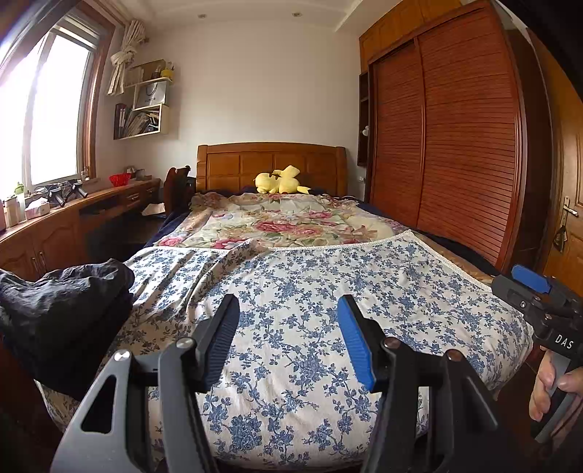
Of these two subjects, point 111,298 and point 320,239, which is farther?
point 320,239

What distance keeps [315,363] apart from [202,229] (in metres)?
0.97

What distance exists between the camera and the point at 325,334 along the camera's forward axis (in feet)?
1.52

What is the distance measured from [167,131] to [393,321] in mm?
2253

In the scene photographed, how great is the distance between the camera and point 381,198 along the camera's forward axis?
5.525ft

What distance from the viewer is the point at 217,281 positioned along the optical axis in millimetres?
661

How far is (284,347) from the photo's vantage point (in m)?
0.42

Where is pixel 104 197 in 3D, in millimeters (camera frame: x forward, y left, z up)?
(1038, 1163, 286)

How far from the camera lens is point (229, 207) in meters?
1.56

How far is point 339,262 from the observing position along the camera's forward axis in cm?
81.5

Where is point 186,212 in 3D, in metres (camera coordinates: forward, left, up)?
(1.411, 0.698, 0.204)

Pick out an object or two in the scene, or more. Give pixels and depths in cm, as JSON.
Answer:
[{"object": "blue floral sheet", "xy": [310, 291], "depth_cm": 63.9}, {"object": "wooden headboard", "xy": [270, 163], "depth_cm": 196.2}]

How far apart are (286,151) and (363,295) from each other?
1.71 metres

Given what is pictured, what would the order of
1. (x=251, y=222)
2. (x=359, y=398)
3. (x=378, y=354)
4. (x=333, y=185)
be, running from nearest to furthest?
(x=378, y=354), (x=359, y=398), (x=251, y=222), (x=333, y=185)

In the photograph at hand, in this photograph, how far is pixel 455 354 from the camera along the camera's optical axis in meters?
0.06

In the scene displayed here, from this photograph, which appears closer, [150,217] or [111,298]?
[111,298]

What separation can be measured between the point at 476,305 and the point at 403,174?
112.8 cm

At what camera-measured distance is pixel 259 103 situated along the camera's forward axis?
1.82 m
